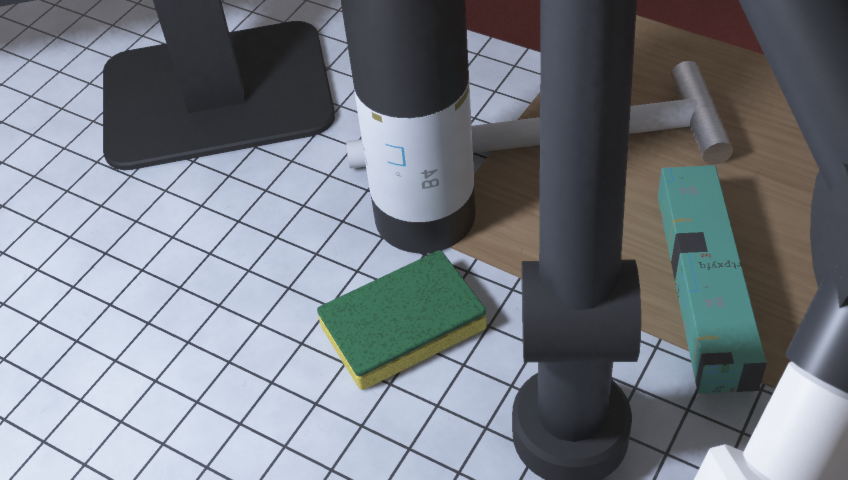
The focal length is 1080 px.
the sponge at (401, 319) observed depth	83.7 cm
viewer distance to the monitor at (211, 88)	101.6 cm
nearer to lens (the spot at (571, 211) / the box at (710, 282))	the spot at (571, 211)
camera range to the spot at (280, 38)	109.8 cm
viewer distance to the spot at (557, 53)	55.3 cm
